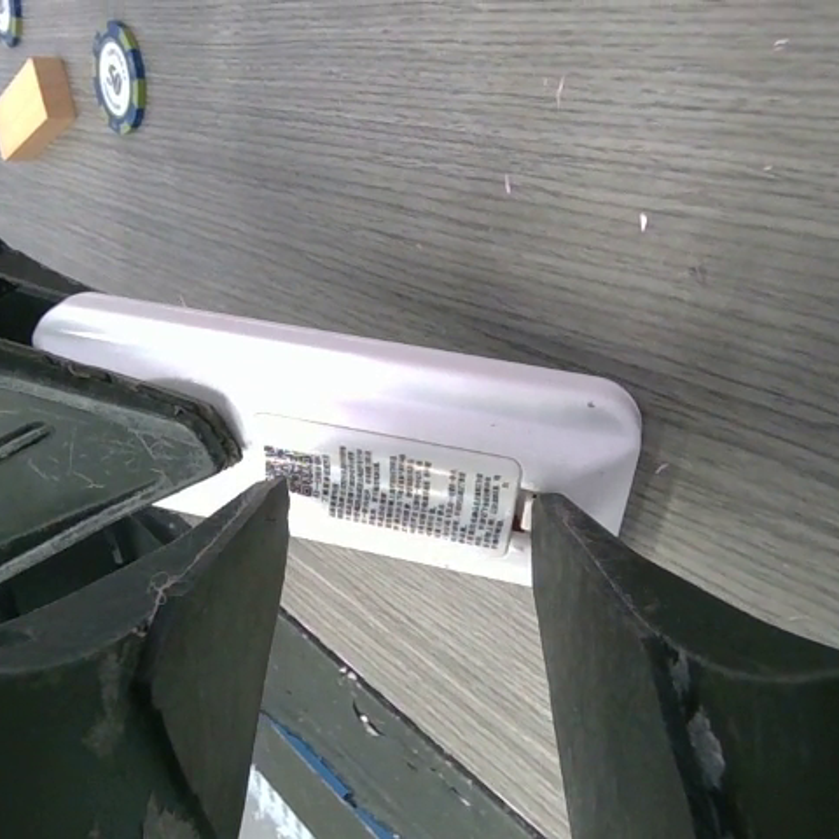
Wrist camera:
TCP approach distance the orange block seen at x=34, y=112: 23 cm
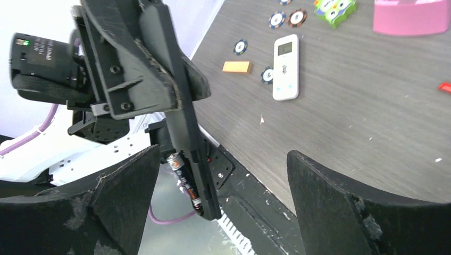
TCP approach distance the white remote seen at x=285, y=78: 27 cm
